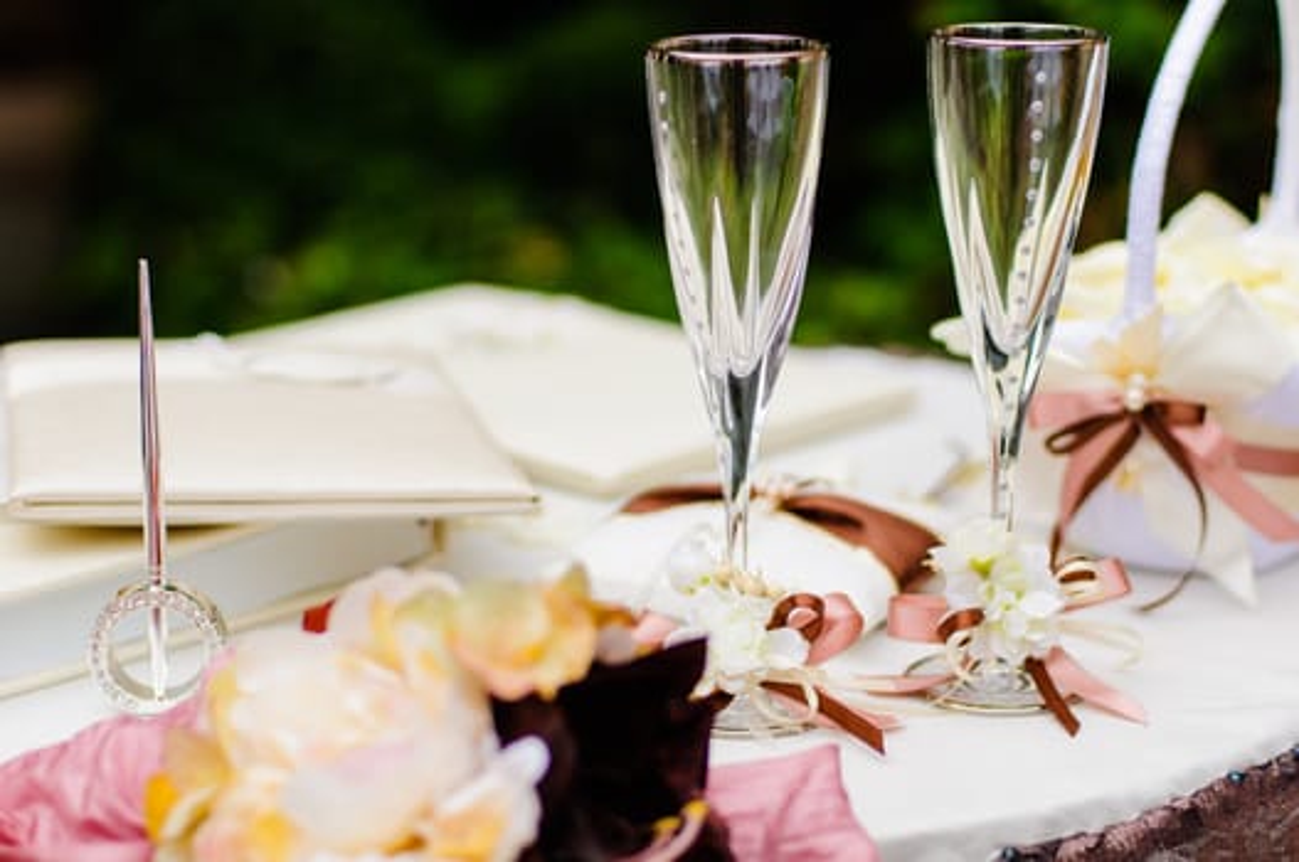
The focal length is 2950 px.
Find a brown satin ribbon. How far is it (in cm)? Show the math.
Pixel: (824, 515)
Edges: (634, 496), (937, 543)
Apparent size = sqrt((937 - 634)^2 + (543 - 496)^2) = 307 px
Physical size: about 12.6 cm
Distance = focal length * physical size / apparent size = 2950 * 12.6 / 307 = 121.1 cm
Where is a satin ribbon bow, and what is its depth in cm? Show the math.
Pixel: (814, 609)
Edges: (765, 486), (883, 749)
Apparent size = sqrt((883 - 765)^2 + (749 - 486)^2) = 288 px
Physical size: about 10.9 cm
Distance = focal length * physical size / apparent size = 2950 * 10.9 / 288 = 111.6 cm
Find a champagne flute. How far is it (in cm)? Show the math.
Pixel: (740, 247)
Edges: (735, 35), (745, 730)
Apparent size = sqrt((745 - 735)^2 + (730 - 35)^2) = 695 px
Physical size: about 24.5 cm
Distance = focal length * physical size / apparent size = 2950 * 24.5 / 695 = 104.0 cm
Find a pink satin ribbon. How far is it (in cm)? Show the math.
Pixel: (1053, 663)
Edges: (888, 612), (1144, 710)
Apparent size = sqrt((1144 - 888)^2 + (710 - 612)^2) = 274 px
Physical size: about 10.5 cm
Distance = focal length * physical size / apparent size = 2950 * 10.5 / 274 = 113.0 cm
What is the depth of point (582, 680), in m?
0.921
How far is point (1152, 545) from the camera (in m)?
1.259
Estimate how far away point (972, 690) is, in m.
1.115
